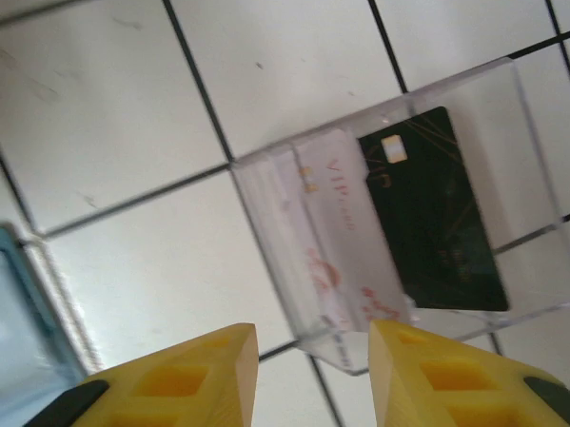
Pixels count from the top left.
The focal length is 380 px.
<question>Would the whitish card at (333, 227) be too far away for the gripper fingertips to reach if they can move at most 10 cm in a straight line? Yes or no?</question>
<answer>No.</answer>
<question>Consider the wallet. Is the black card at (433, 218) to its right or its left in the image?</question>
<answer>Right.</answer>
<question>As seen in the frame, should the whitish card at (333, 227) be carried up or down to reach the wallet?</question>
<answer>Down.</answer>
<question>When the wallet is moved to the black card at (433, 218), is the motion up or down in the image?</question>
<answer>Up.</answer>
